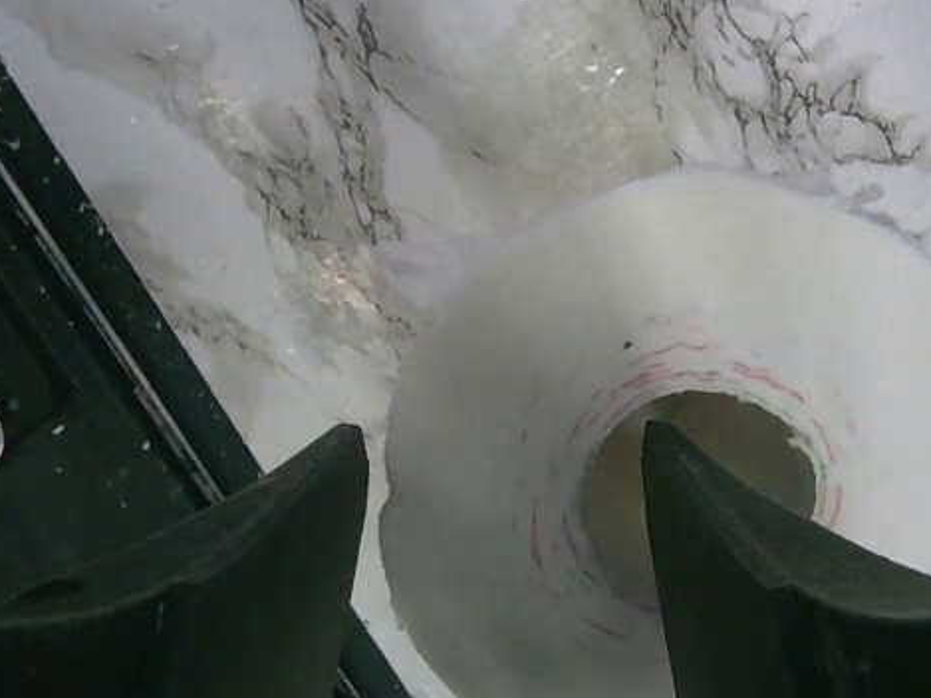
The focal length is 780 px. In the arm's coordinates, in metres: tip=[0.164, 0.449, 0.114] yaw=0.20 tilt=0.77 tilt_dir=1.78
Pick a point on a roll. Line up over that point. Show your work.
Roll: at (711, 302)
Going straight down, the gripper lands at: (501, 440)
Offset right in the image ≈ 0.035 m
Offset up in the image ≈ 0.028 m
Image right, in the arm's axes = (cos(yaw), sin(yaw)) = (cos(0.20), sin(0.20)) = (0.980, 0.199)
Image up, in the arm's axes = (-sin(yaw), cos(yaw)) = (-0.199, 0.980)
Move = offset right · image right + offset up · image up = 0.035 · (0.980, 0.199) + 0.028 · (-0.199, 0.980) = (0.029, 0.034) m
New position = tip + move = (0.164, 0.449) + (0.029, 0.034) = (0.193, 0.483) m
Length of the move = √(0.029² + 0.034²) = 0.045 m
Already lined up (within 0.02 m)? 0.045 ≥ 0.02, so no
